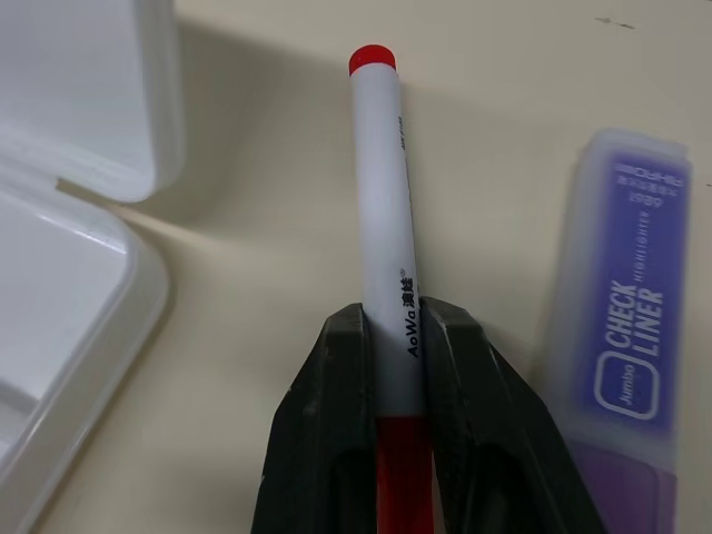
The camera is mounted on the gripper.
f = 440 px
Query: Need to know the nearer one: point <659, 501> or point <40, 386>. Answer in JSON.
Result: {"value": "point <659, 501>"}
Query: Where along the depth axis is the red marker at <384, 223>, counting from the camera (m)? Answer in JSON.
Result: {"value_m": 0.100}
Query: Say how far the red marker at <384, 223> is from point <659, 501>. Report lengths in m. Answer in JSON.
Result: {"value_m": 0.076}
